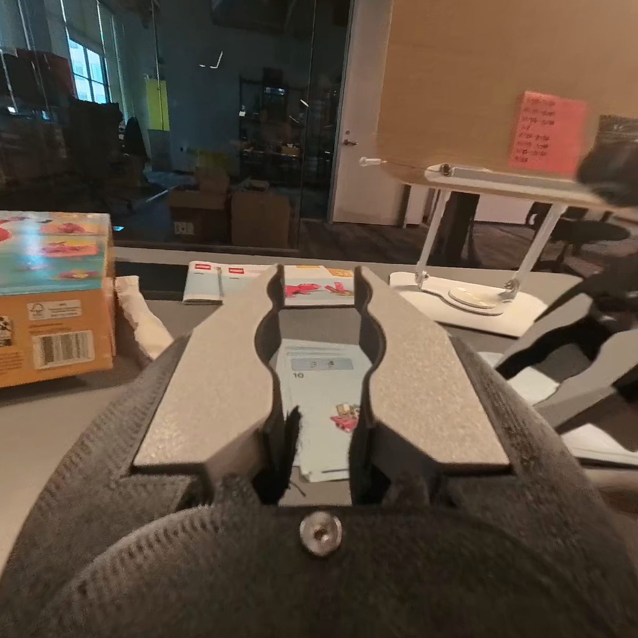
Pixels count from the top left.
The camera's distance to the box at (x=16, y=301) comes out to 222 millimeters.
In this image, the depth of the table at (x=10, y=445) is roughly 199 millimeters.
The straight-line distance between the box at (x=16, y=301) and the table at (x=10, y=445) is 88 millimeters.
